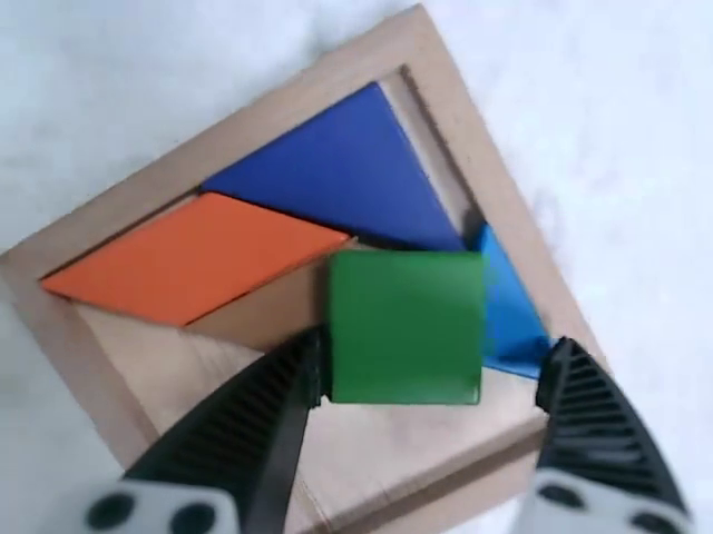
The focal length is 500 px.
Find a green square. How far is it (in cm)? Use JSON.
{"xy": [407, 310], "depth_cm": 12.8}
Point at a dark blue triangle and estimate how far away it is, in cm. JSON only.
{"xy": [345, 171], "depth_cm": 12.6}
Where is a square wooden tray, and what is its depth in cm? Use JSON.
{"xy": [382, 467], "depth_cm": 14.8}
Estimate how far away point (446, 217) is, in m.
0.128
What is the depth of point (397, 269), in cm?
12.7
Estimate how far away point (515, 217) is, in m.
0.131
